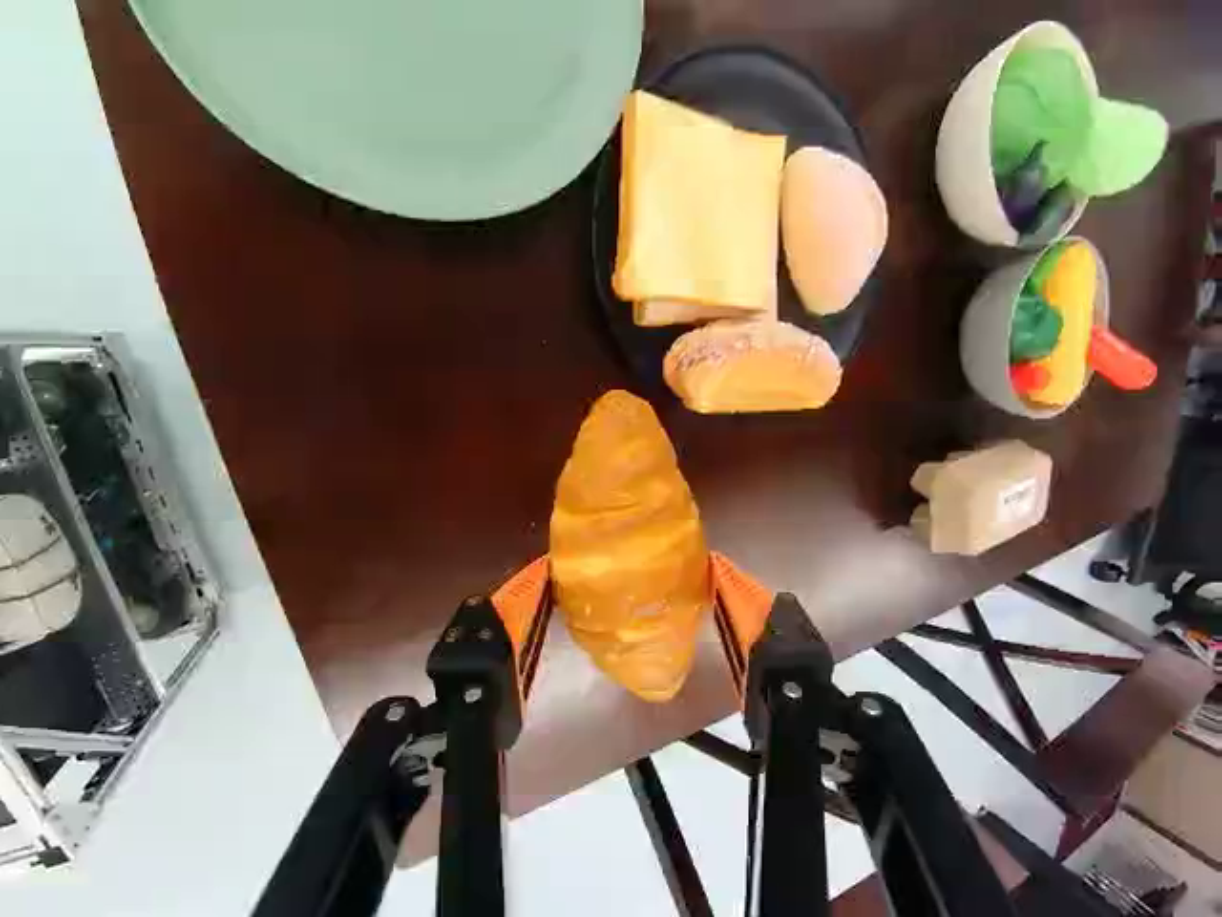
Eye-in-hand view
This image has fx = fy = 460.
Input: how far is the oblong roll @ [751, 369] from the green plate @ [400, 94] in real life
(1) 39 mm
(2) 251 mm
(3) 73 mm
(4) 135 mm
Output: (2)
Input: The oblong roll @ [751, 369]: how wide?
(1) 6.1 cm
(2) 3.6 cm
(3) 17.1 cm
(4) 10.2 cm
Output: (1)
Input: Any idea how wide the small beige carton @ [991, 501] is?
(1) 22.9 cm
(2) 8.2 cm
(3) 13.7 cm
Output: (3)
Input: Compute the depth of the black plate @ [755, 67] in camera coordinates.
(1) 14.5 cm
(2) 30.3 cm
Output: (2)
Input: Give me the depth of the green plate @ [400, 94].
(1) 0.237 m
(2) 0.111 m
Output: (1)
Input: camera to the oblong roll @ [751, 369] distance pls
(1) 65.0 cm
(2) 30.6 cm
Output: (2)
